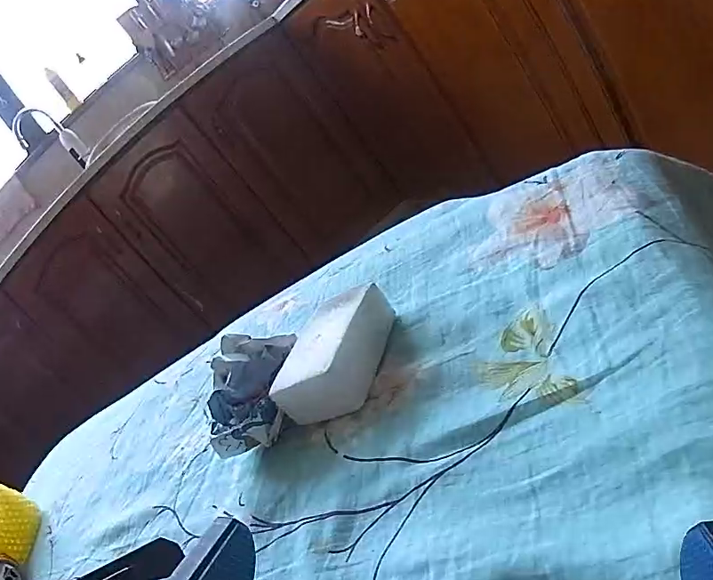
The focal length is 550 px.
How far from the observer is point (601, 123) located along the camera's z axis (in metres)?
0.768

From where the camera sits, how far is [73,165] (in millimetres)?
1661

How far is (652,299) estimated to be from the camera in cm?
18.8

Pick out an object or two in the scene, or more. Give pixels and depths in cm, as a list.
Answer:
- curved sink tap [69, 140]: 158.8 cm

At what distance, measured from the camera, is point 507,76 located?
871mm

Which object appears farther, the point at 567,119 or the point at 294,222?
the point at 294,222

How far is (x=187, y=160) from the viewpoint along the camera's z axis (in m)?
1.434

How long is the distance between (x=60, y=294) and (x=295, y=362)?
4.446 ft

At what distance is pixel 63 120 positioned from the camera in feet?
5.410

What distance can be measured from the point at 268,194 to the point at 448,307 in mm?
1328

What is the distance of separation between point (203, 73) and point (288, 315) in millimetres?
1236

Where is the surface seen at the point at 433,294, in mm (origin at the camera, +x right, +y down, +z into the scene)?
(42, 2, 300)

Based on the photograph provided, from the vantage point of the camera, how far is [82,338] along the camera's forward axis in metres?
1.422

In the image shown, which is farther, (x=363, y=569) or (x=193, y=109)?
(x=193, y=109)

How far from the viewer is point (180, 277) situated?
58.81 inches

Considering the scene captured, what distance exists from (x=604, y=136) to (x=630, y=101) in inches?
4.04

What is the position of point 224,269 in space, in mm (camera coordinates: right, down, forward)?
(-378, -63, 1538)

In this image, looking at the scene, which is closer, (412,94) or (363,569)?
(363,569)
